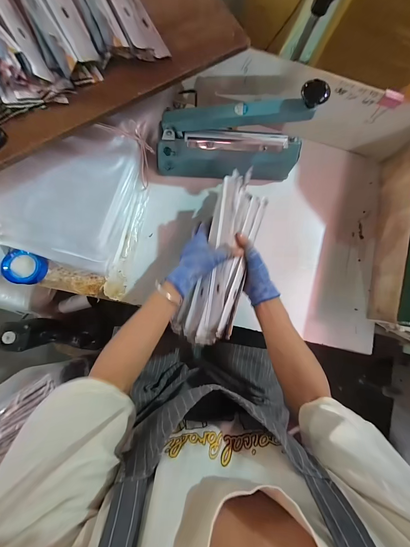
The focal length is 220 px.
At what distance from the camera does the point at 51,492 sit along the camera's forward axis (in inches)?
6.49

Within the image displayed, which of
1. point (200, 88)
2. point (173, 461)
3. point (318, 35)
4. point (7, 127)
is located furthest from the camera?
point (318, 35)

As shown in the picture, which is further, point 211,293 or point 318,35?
point 318,35

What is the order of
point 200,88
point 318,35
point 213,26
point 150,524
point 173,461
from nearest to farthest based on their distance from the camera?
point 150,524 → point 173,461 → point 213,26 → point 200,88 → point 318,35

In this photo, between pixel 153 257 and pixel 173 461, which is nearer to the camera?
pixel 173 461

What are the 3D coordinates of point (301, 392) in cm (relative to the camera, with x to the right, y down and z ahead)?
(15.1, 18.5, 33.6)

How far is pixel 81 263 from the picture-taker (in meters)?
0.441

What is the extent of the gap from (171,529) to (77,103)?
20.36 inches

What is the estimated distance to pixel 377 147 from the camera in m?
0.569

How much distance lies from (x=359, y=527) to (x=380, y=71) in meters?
1.416

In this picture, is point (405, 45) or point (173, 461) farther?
point (405, 45)

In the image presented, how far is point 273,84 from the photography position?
452 mm

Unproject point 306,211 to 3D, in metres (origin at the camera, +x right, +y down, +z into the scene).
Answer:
(0.248, -0.150, 0.525)

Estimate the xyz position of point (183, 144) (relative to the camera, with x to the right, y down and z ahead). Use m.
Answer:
(-0.045, -0.261, 0.440)

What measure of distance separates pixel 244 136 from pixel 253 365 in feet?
1.604

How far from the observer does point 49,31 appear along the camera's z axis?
0.302 meters

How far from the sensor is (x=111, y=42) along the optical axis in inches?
12.38

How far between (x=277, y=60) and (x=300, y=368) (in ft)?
1.866

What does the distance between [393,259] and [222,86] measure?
0.545m

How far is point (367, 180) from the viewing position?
0.576 m

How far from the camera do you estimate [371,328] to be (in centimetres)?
50.8

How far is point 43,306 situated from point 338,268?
78.4cm

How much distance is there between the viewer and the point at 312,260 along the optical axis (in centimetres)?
51.4
